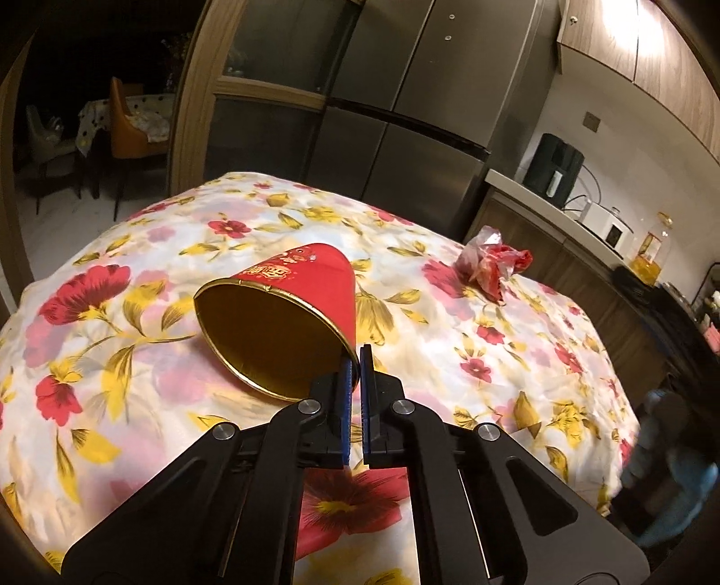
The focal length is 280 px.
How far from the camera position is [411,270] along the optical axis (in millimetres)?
298

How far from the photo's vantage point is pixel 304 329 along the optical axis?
150 mm

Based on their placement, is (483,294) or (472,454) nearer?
(472,454)

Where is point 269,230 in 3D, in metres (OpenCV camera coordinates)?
(-0.090, -0.058, 0.270)

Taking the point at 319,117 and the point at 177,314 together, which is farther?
the point at 319,117

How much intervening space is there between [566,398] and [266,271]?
29.2cm

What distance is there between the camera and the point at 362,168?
96.1 cm

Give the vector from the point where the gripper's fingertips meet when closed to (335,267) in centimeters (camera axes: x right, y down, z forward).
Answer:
(-1.2, -4.6, 2.5)

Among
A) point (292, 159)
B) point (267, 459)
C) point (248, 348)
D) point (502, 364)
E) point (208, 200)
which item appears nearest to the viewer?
point (267, 459)

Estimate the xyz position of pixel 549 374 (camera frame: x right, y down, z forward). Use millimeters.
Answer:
(204, 93, 226)

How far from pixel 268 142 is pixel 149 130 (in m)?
0.840

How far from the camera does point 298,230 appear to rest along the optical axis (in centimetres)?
29.0

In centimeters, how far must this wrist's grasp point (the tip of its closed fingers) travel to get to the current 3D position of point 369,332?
6.5

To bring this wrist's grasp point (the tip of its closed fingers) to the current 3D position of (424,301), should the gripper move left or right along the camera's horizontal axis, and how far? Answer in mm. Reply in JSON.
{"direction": "right", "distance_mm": 64}

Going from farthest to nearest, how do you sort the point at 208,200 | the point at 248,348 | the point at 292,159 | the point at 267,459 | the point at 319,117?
the point at 292,159 > the point at 319,117 > the point at 208,200 > the point at 248,348 > the point at 267,459

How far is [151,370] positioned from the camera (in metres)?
0.109

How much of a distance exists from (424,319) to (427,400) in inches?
3.32

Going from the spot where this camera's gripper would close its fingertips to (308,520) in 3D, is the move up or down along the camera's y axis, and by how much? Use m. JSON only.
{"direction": "down", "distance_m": 0.060}

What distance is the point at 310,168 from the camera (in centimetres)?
114.1

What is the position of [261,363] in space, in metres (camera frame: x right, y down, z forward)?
(-0.051, 0.041, 0.137)

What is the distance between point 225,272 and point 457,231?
0.839 m

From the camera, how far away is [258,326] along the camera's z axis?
0.144m

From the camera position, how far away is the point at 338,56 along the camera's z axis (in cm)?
89.0

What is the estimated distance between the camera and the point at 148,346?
118 mm

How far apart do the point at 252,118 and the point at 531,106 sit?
3.722 ft

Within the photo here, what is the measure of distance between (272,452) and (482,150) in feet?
2.843

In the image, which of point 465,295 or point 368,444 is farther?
point 465,295
